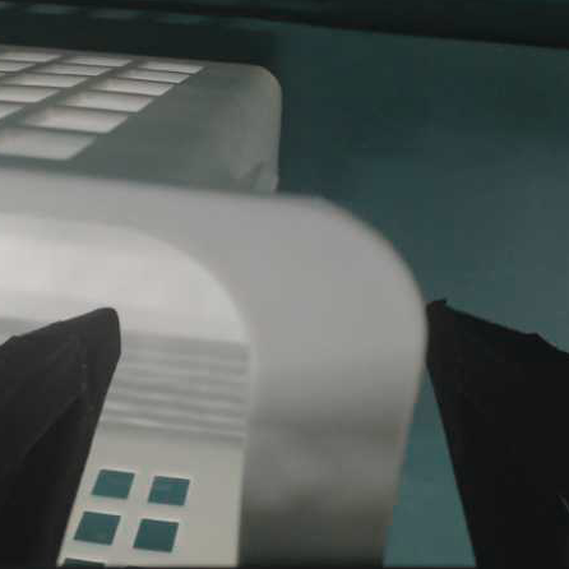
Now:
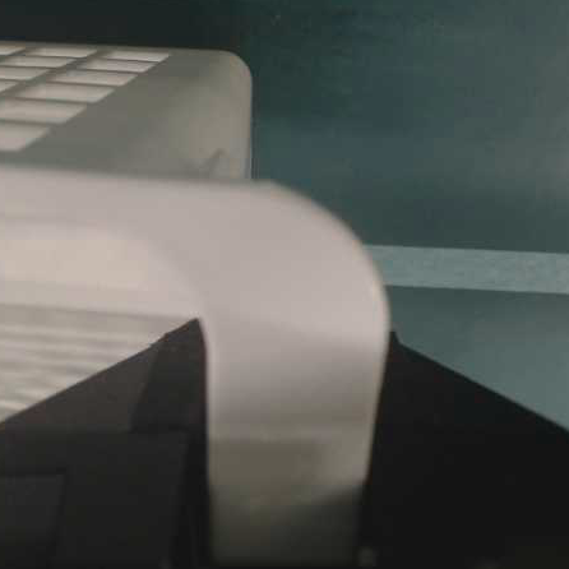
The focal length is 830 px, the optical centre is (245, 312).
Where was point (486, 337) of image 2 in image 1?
out of view
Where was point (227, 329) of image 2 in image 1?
moved
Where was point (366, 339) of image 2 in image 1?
moved
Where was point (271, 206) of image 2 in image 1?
moved
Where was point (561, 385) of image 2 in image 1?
out of view
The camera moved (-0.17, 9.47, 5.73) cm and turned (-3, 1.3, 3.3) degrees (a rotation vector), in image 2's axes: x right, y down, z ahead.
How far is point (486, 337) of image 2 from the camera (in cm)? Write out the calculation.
In image 1: out of view, so can't triangulate
Depth: about 22.0 cm
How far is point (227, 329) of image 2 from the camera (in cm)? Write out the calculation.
In image 1: it moved, so can't triangulate
Depth: about 8.7 cm
